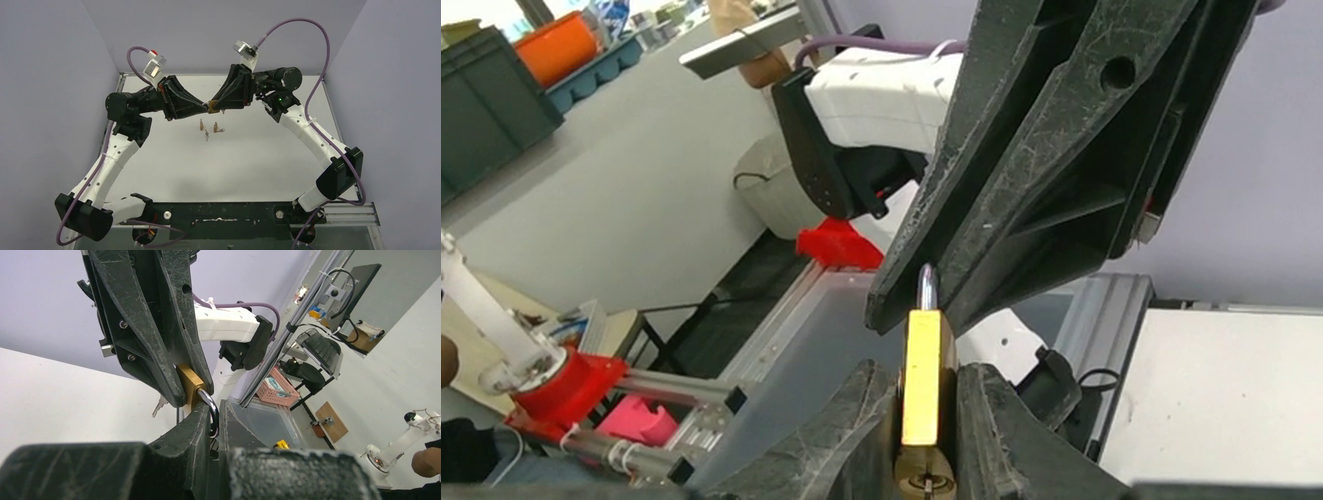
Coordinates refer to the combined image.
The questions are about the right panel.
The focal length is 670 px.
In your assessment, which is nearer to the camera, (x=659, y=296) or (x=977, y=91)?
(x=977, y=91)

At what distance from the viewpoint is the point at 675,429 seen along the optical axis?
0.956 m

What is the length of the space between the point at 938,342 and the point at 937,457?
0.082 ft

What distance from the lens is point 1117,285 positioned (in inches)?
32.42

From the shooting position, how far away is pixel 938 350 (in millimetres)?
135

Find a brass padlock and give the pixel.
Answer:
[925, 381]

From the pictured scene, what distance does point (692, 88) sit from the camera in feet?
8.784

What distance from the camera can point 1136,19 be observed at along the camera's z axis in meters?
0.150

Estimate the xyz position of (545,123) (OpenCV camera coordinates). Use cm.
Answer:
(-103.1, -38.7, 216.0)

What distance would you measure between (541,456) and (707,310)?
166.0 centimetres

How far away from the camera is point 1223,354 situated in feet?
2.232

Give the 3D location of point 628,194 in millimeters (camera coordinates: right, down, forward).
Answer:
(-888, -193, 2448)

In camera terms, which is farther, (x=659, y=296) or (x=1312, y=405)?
(x=659, y=296)

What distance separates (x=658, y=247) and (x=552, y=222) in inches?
15.39

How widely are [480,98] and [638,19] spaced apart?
2.666ft

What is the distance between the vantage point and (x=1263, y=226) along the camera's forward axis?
695mm

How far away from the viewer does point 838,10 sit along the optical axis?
30.52 inches
